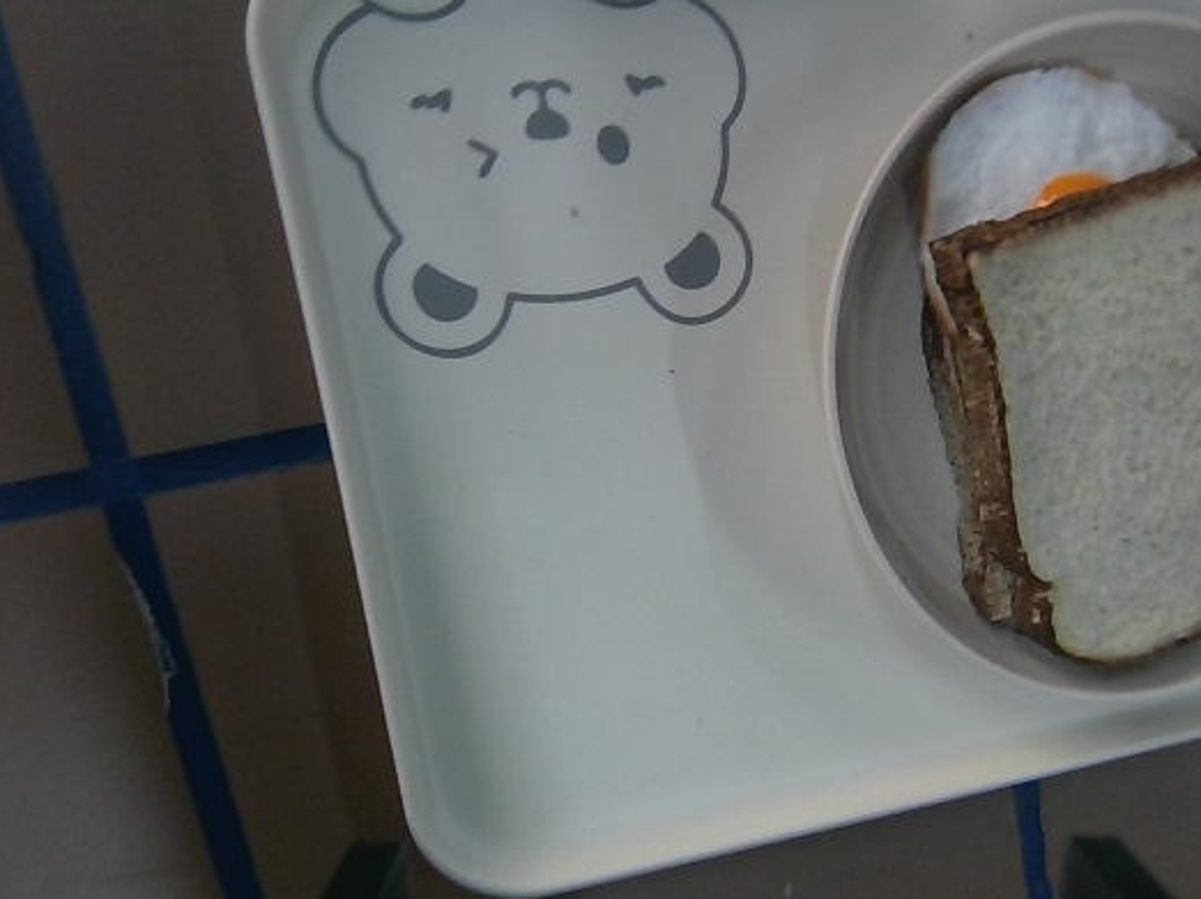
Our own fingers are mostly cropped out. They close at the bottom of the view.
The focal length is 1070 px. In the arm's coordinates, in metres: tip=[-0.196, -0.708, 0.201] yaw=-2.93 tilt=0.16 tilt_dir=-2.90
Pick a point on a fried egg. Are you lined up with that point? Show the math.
Fried egg: at (1050, 136)
Spot straight below the gripper: (611, 636)
Gap right in the image: about 0.116 m
Gap up in the image: about 0.133 m
Image right, in the arm's axes = (cos(yaw), sin(yaw)) = (cos(-2.93), sin(-2.93)) = (-0.978, -0.210)
Image up, in the arm's axes = (-sin(yaw), cos(yaw)) = (0.210, -0.978)
Move = gap right * image right + gap up * image up = 0.116 * (-0.978, -0.210) + 0.133 * (0.210, -0.978) = (-0.086, -0.154) m
Target = tip + move = (-0.196, -0.708) + (-0.086, -0.154) = (-0.282, -0.862) m
Length of the move = sqrt((-0.086)^2 + (-0.154)^2) = 0.176 m
Lined up (within 0.02 m)? 0.176 >= 0.02, so no
